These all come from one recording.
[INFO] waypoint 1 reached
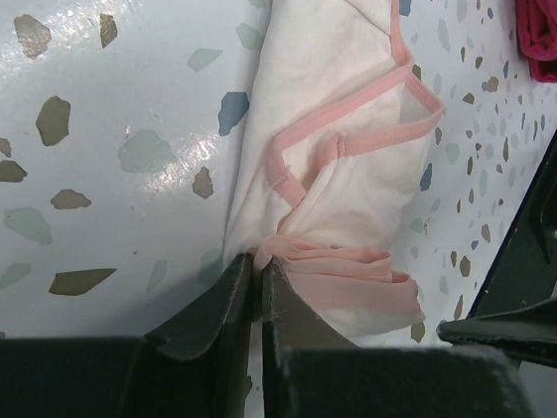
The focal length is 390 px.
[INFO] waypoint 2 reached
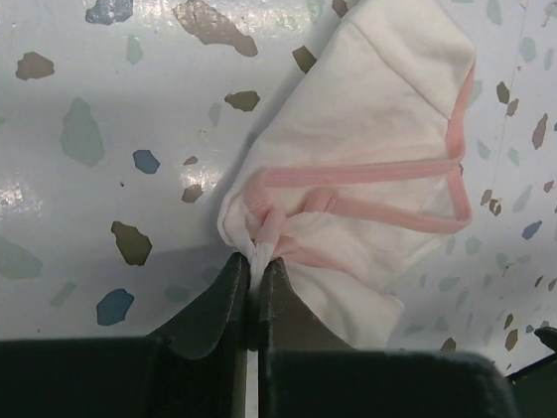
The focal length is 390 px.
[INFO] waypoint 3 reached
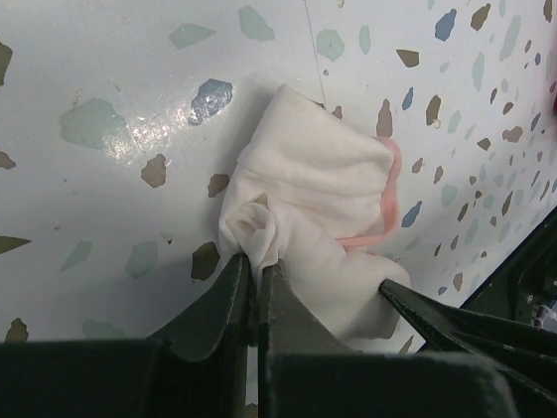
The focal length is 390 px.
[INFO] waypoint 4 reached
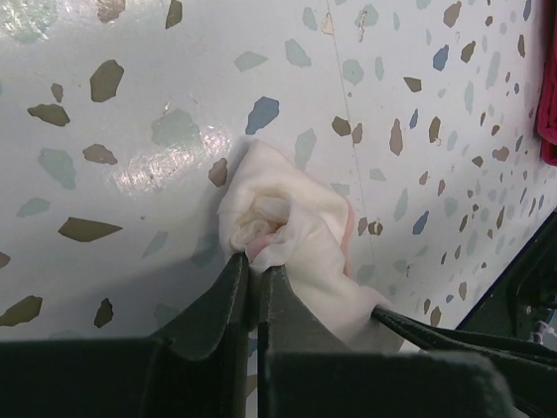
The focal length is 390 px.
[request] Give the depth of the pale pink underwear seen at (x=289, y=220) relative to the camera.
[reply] roughly 14.3 centimetres
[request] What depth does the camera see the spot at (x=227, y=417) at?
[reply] roughly 6.2 centimetres
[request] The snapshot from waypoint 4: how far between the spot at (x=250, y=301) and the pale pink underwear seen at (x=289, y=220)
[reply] roughly 5.0 centimetres
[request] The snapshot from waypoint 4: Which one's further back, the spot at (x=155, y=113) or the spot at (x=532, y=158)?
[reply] the spot at (x=532, y=158)
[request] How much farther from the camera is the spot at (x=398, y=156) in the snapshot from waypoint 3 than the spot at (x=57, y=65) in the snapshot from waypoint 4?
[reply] 8.9 centimetres
